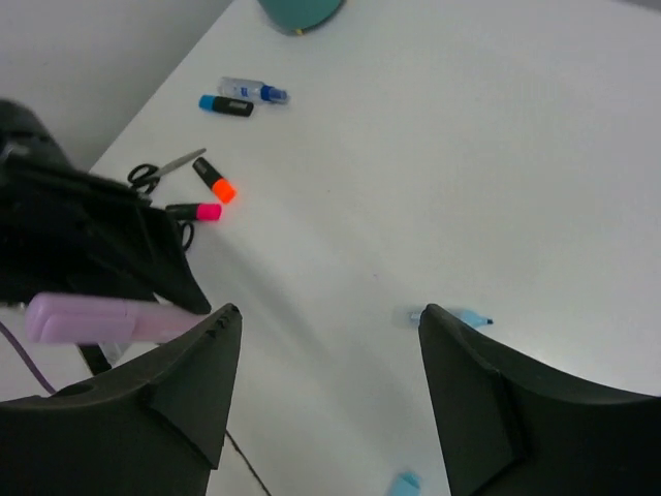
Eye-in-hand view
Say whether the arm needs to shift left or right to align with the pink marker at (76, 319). Left.
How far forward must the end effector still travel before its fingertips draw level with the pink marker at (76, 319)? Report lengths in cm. 2.0 centimeters.
